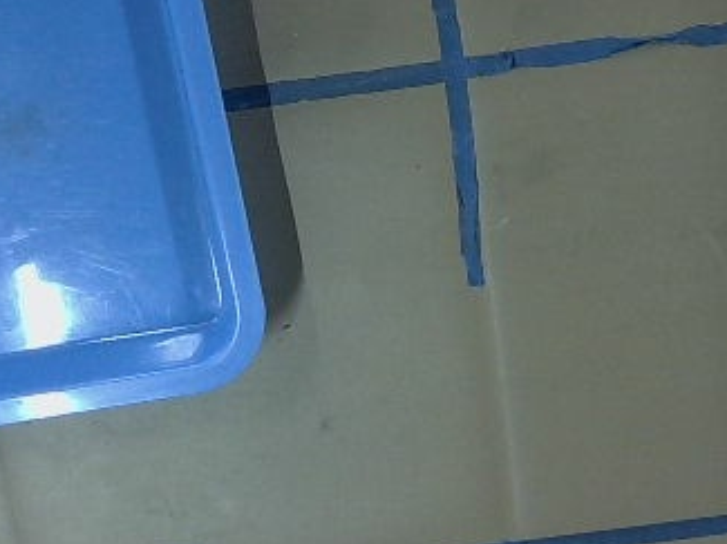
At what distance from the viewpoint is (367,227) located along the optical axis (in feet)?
1.587

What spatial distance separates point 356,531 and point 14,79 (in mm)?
268

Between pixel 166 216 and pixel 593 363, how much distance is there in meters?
0.212

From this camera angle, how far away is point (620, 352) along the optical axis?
49.2 cm

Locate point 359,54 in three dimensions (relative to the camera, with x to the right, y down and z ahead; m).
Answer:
(-0.002, -0.097, 0.463)

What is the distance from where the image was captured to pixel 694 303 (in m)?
0.483

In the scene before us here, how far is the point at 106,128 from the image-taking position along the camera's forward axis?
0.480m

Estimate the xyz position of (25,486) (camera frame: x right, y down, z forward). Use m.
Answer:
(-0.164, 0.104, 0.531)

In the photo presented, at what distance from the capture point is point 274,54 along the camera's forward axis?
465mm

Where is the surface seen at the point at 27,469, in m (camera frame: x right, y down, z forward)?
(-0.162, 0.095, 0.529)

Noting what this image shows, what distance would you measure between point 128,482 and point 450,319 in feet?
0.583

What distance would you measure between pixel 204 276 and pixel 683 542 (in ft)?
0.880

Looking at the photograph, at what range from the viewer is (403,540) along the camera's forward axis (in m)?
0.525

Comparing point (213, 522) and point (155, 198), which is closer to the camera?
point (155, 198)

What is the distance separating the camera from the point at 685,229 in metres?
0.474

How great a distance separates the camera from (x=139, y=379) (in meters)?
0.477

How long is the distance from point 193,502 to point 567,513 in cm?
18.3

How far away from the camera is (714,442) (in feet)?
1.643

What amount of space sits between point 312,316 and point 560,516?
0.517 feet

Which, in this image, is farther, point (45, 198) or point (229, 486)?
point (229, 486)

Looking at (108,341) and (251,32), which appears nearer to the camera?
(251,32)
